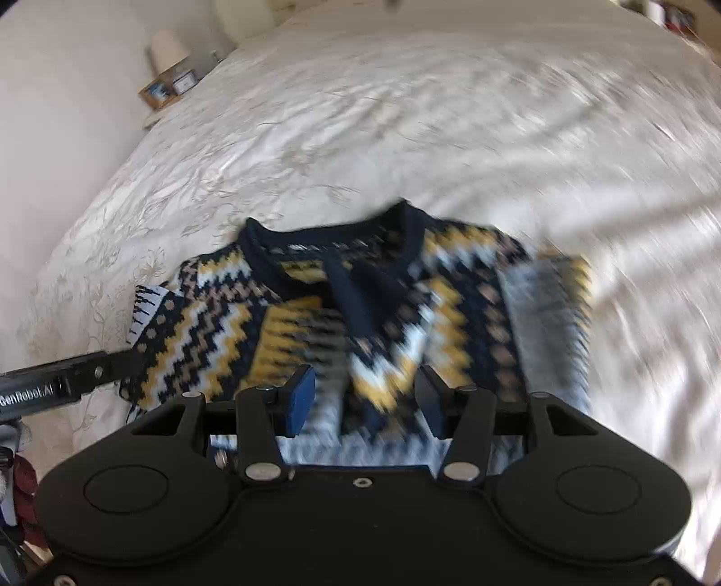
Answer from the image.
**Question:** Depth of the surface at (x=410, y=309) from the viewer?
**Answer:** 23.6 centimeters

**Question:** Depth of the surface at (x=254, y=176) from the viewer?
**Answer:** 43.6 centimeters

**Question:** Depth of the surface at (x=173, y=191) from the viewer?
**Answer:** 49.8 centimeters

